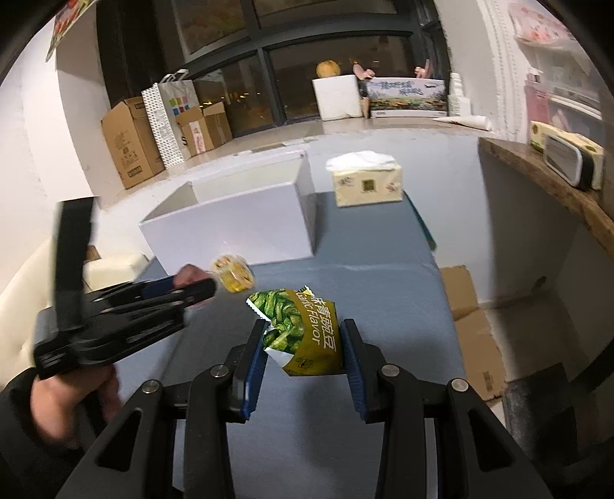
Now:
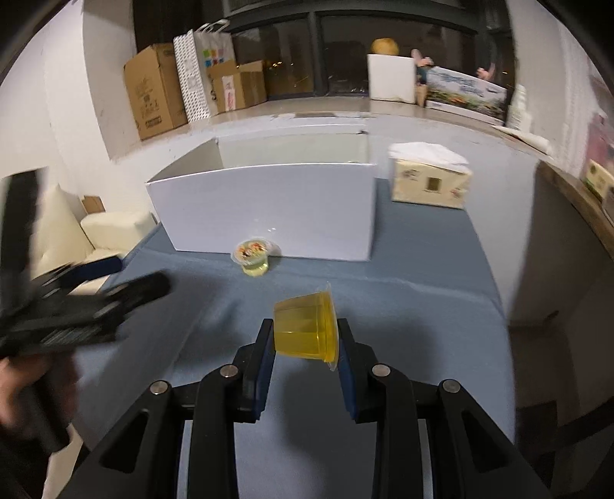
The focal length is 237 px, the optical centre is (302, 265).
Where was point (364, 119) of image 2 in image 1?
[308, 143]
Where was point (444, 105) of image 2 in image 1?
[388, 111]
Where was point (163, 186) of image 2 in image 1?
[154, 224]
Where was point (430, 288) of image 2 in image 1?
[364, 267]
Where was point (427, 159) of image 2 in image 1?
[358, 165]
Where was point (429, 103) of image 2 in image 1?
[373, 112]
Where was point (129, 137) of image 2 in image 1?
[115, 187]
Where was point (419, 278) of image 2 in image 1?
[355, 261]
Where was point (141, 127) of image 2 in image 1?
[124, 177]
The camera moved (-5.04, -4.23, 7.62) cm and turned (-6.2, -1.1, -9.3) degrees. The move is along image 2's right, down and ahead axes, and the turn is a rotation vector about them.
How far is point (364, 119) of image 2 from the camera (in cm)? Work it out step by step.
Same point in image 1: (308, 143)
Lens distortion: too large to triangulate
Estimated depth ~ 40.9 cm
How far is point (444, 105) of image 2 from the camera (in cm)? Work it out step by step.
Same point in image 1: (388, 111)
Lens distortion: too large to triangulate
Estimated depth ~ 52.1 cm
